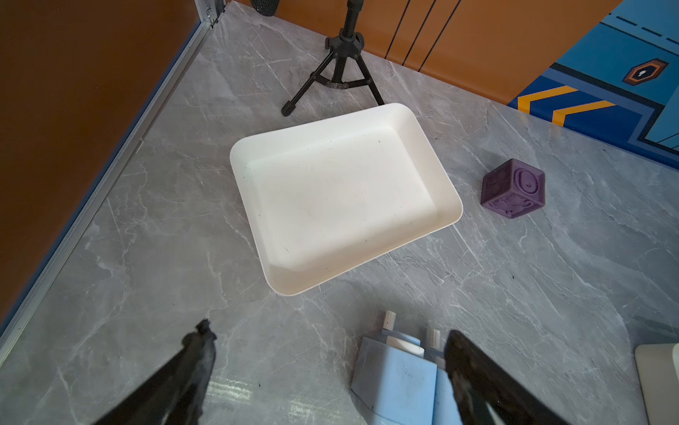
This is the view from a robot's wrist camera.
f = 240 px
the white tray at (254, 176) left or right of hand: left
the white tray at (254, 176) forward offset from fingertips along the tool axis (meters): 0.241
